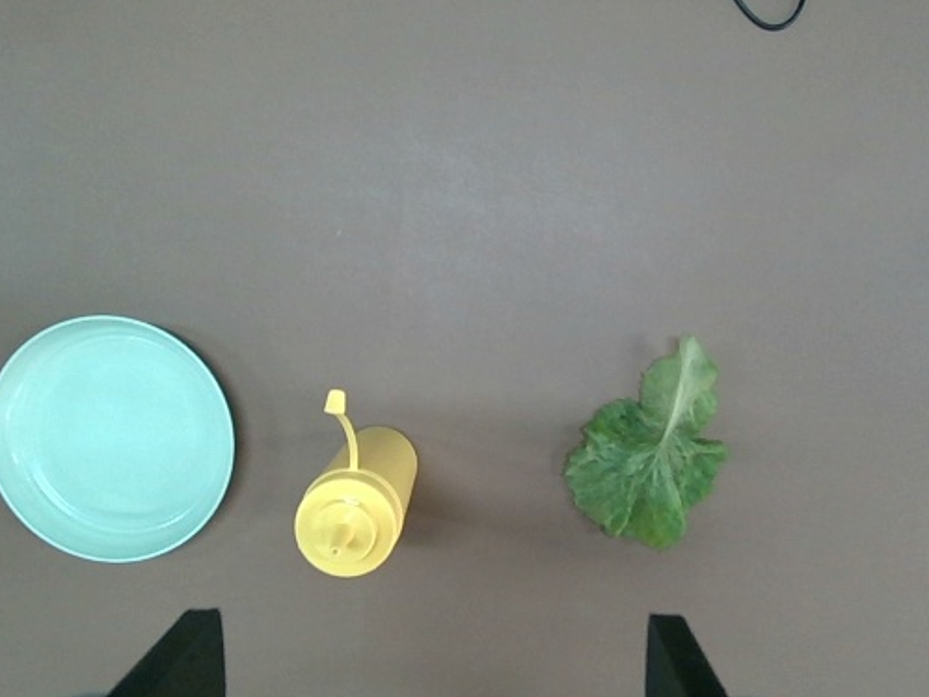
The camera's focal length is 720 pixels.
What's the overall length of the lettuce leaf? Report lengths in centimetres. 16.1
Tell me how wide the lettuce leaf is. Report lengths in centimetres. 10.6
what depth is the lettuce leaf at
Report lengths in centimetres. 57.4
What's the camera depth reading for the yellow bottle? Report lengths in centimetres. 41.8
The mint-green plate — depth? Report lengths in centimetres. 58.3
